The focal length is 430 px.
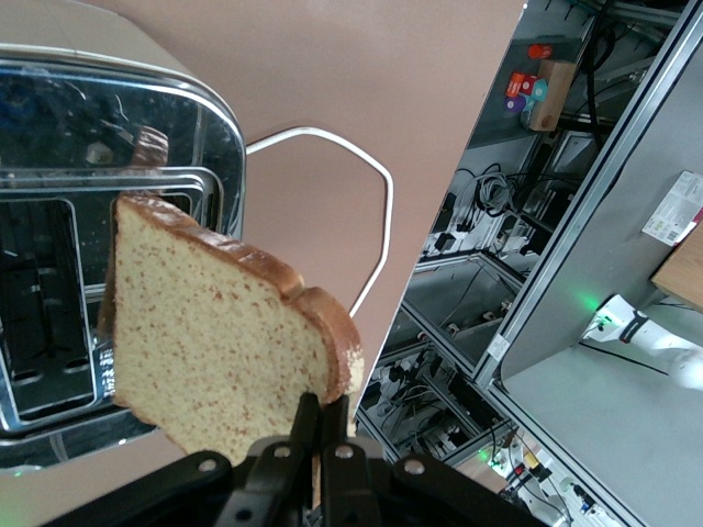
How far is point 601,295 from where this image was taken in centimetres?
155.5

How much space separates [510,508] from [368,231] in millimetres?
521

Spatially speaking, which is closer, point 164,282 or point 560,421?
point 164,282

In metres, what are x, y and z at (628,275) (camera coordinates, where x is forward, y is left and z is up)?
(1.608, -1.047, -0.037)

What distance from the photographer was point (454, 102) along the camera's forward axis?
1.820 ft

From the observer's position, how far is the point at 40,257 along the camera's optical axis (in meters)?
0.197

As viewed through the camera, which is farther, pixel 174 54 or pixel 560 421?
pixel 560 421

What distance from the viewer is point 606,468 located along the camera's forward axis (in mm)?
1239

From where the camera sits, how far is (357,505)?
0.089 meters

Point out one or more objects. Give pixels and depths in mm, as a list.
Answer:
- bread (214, 346): 162 mm

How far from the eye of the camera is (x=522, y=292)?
124.6 centimetres

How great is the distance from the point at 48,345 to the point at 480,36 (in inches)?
21.24

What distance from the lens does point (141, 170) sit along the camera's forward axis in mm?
198

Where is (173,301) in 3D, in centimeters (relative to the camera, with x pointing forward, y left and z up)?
(17.2, 7.4, -1.5)

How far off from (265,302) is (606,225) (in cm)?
123.7

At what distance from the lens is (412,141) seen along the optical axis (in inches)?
21.74

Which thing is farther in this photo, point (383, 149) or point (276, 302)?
point (383, 149)

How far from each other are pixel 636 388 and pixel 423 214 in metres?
1.406
